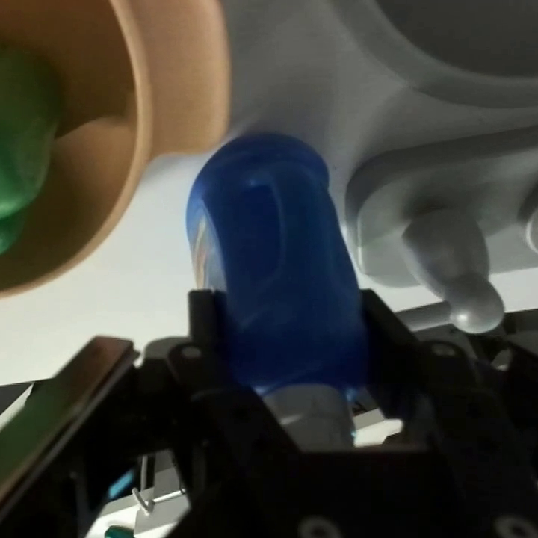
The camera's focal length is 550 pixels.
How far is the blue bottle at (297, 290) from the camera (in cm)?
15.5
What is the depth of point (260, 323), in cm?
14.0
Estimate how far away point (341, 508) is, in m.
0.072
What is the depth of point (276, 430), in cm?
9.0
